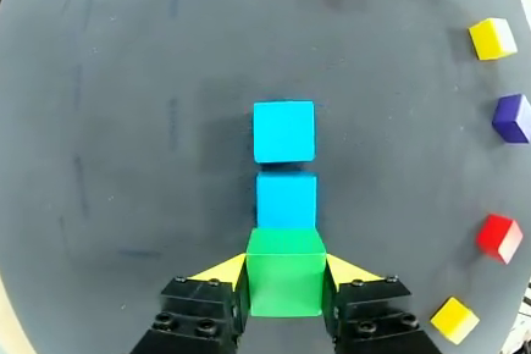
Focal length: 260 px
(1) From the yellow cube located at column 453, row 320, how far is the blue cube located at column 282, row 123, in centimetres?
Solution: 21.4
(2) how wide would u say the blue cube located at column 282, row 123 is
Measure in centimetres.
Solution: 3.0
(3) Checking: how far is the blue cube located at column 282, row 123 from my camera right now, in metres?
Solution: 0.126
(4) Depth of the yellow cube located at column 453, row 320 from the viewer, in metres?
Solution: 0.153
